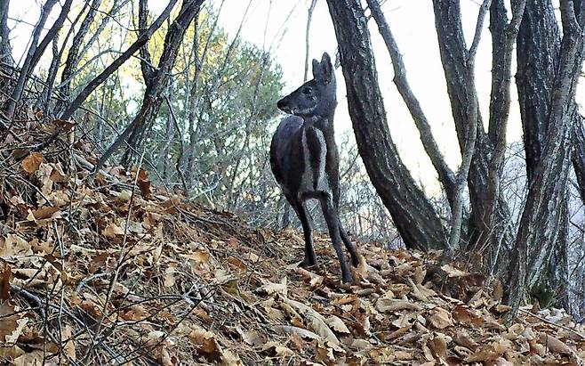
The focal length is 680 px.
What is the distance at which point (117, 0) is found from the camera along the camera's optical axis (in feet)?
17.5

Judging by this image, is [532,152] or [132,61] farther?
[132,61]

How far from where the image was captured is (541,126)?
18.4 feet

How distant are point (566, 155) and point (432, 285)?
1.20 meters

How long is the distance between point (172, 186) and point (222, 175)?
169 cm

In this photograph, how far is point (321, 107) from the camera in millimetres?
4324

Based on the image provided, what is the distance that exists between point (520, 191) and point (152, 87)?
307 inches

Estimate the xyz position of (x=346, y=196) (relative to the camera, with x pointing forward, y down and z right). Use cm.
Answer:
(1095, 21, 87)

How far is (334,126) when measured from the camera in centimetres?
443

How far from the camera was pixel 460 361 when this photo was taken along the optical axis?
3535 millimetres

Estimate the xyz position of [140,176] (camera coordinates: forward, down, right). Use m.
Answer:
(4.52, -0.04, -1.01)

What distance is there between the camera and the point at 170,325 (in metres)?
2.76

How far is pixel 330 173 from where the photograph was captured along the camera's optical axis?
4.36 metres

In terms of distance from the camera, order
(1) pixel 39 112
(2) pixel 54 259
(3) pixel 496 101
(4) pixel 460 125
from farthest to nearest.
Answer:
(4) pixel 460 125 > (3) pixel 496 101 > (1) pixel 39 112 > (2) pixel 54 259

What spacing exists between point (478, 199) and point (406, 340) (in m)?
2.47

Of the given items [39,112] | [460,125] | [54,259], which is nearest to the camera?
[54,259]

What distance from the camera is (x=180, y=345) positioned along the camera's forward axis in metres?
2.77

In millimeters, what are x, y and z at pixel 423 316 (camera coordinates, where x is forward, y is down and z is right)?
(3975, 779, 766)

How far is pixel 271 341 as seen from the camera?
3.20m

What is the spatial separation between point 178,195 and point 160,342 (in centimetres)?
322

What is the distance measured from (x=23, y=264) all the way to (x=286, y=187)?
2113 mm

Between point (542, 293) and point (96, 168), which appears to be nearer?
point (96, 168)

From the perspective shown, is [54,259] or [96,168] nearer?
[54,259]
